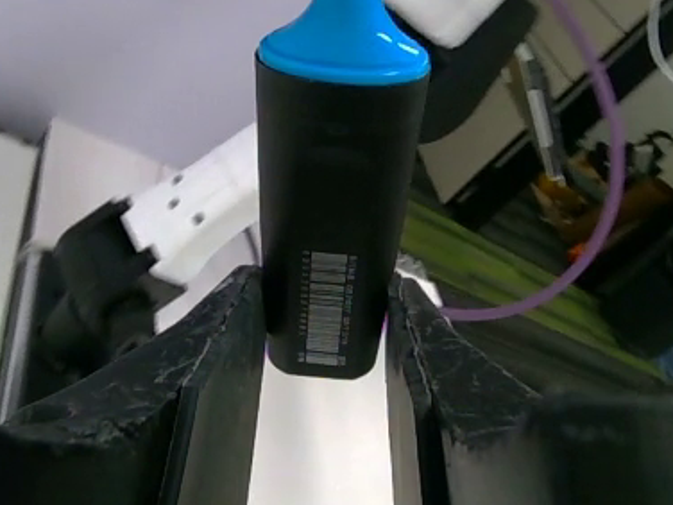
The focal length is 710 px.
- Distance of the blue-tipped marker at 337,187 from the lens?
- It's roughly 12.2 centimetres from the lens.
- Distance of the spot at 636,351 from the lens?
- It's roughly 407.5 centimetres from the lens.
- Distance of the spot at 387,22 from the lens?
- It's roughly 10.7 centimetres from the lens.
